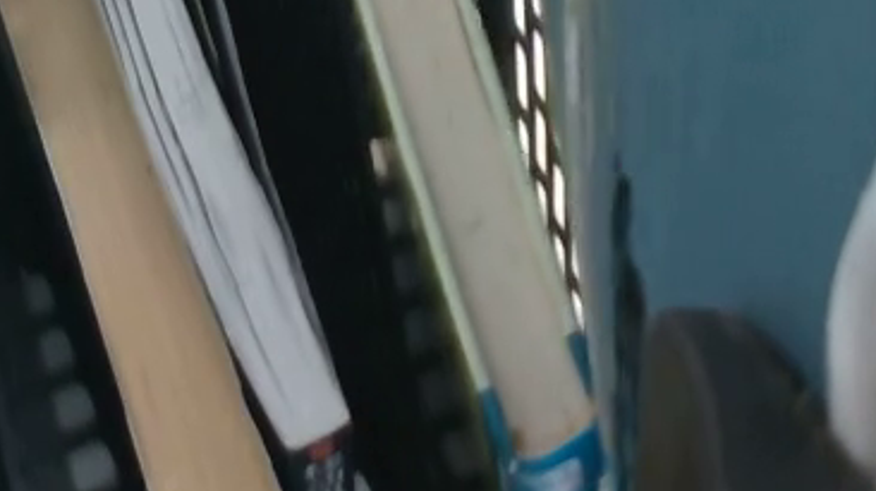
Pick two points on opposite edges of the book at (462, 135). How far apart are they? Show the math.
Real span: about 2.5 cm
Endpoints: (396, 157), (507, 122)
Span in pixels = sqrt((507 - 396)^2 + (157 - 122)^2) = 116 px
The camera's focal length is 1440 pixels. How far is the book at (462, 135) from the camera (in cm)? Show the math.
Distance = focal length * real span / span in pixels = 1440 * 2.5 / 116 = 31.0 cm
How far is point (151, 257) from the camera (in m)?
0.298
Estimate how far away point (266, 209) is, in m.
0.293
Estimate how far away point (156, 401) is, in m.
0.284
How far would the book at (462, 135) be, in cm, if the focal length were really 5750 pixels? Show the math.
Distance = focal length * real span / span in pixels = 5750 * 2.5 / 116 = 123.9 cm
